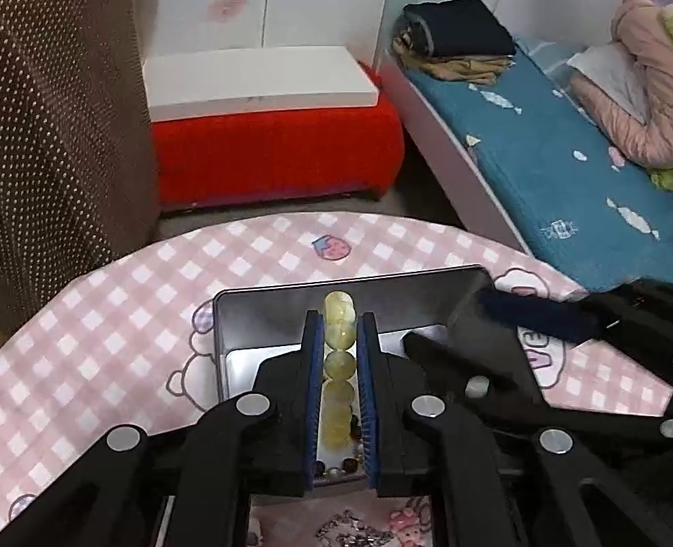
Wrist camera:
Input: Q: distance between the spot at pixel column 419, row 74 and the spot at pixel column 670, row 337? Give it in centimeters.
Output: 112.2cm
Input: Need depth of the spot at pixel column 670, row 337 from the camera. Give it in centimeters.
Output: 10.8cm
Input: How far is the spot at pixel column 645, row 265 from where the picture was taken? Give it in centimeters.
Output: 74.6cm
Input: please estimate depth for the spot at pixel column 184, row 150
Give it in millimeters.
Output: 956mm
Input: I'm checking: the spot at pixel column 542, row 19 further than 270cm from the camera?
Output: No
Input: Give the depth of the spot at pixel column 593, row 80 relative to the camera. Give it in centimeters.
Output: 102.5cm
